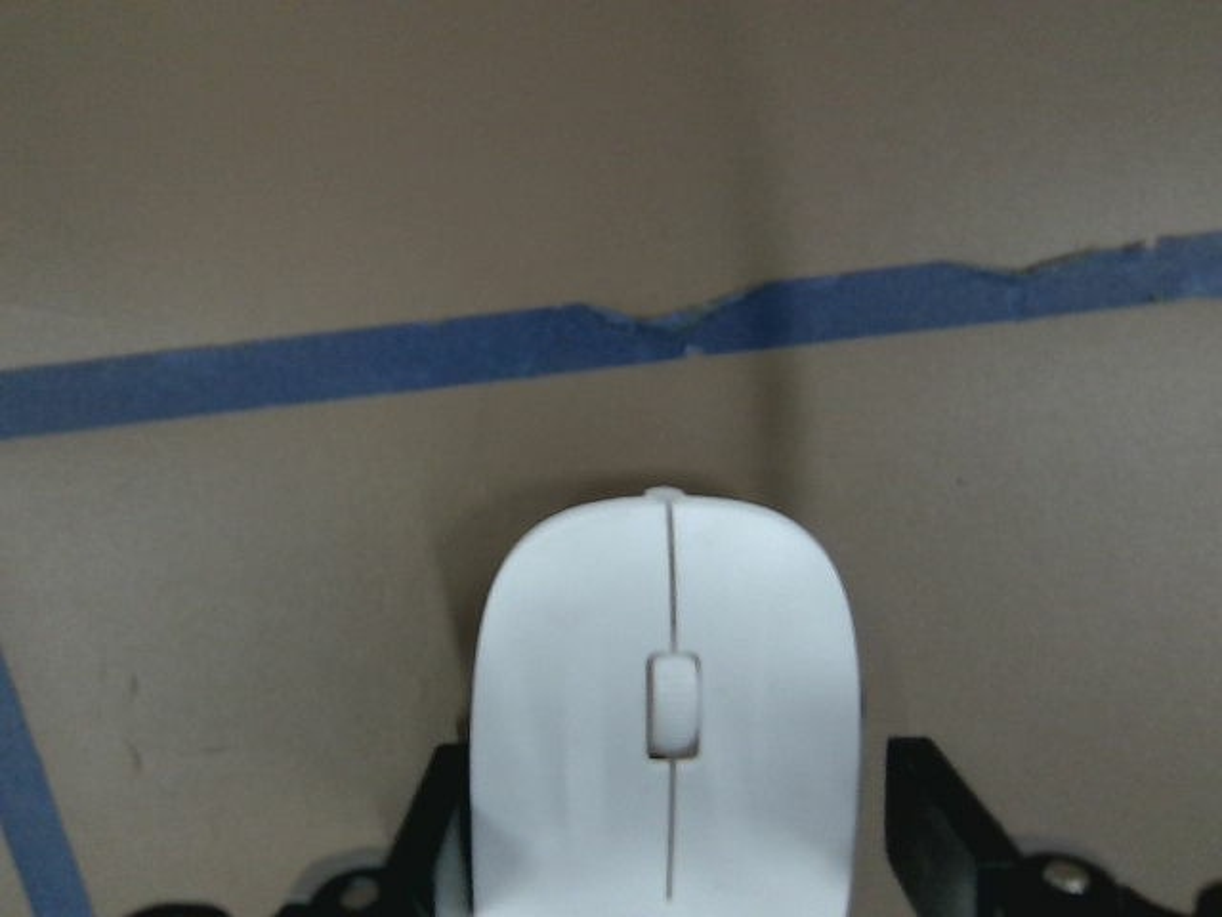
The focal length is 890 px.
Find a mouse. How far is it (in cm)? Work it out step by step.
Position in the image: (669, 686)
Endpoints: (472, 702), (860, 702)
Size in pixels = 860 − 472 = 388 px
Actual size ≈ 5.8 cm
Depth = focal length × actual size / size in pixels = 890 × 5.8 / 388 = 13.3 cm
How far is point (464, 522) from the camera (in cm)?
13.9
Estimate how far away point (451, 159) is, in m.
0.123
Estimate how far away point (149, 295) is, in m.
0.125
